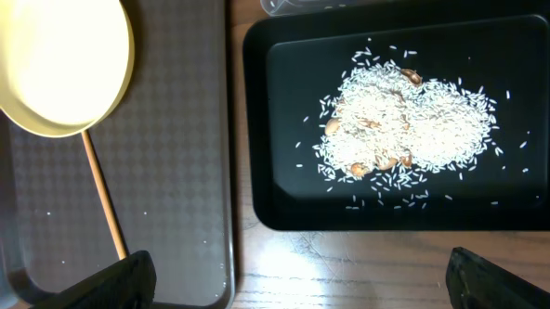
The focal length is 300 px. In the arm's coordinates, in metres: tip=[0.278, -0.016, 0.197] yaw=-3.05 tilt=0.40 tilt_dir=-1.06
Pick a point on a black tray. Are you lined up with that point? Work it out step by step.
Black tray: pixel (506, 43)
Spot straight below the gripper: (330, 187)
Gap right in the image ~ 0.150 m
Gap up in the image ~ 0.130 m
Image right, in the arm's axes = (cos(yaw), sin(yaw)) = (cos(-3.05), sin(-3.05)) = (-0.996, -0.091)
Image up, in the arm's axes = (-sin(yaw), cos(yaw)) = (0.091, -0.996)
Move = gap right * image right + gap up * image up = 0.150 * (-0.996, -0.091) + 0.130 * (0.091, -0.996) = (-0.138, -0.143) m
Goal = tip + move = (0.278, -0.016) + (-0.138, -0.143) = (0.140, -0.159) m
Distance to move = sqrt((-0.138)**2 + (-0.143)**2) = 0.199 m
Lined up (within 0.02 m)? 0.199 >= 0.02, so no
